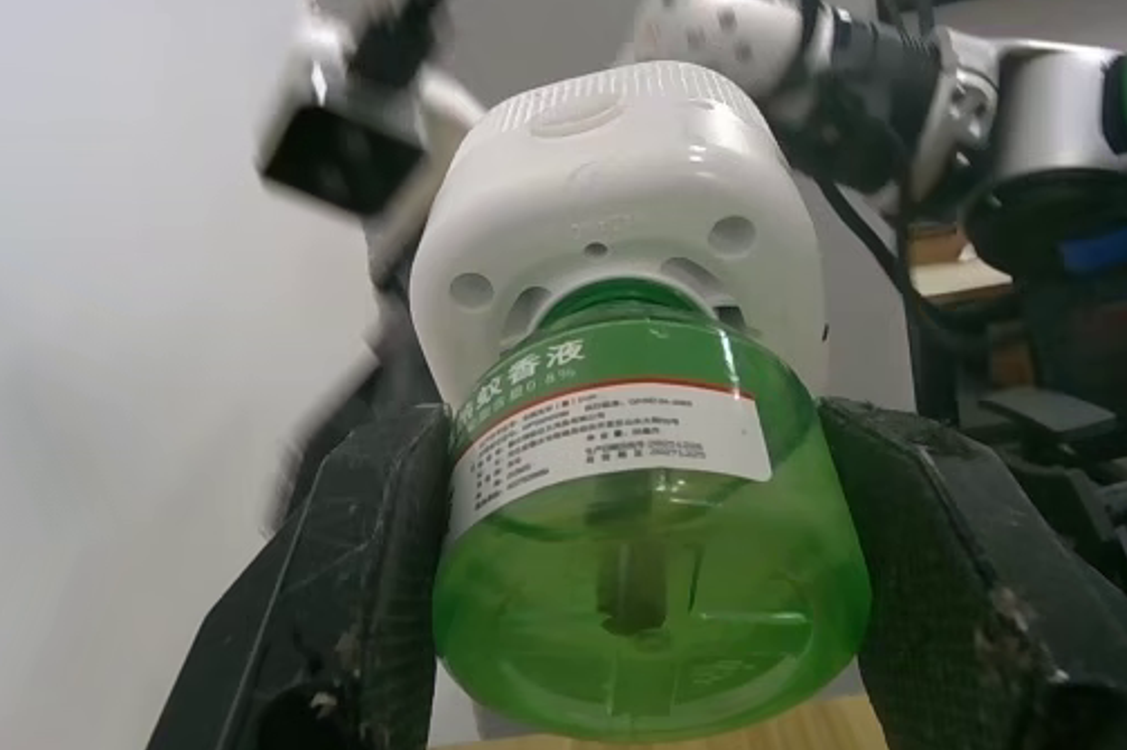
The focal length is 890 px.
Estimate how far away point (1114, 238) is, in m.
0.30
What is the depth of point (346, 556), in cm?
6.5
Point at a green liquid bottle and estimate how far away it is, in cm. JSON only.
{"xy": [688, 627], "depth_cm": 7.8}
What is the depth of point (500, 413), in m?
0.08
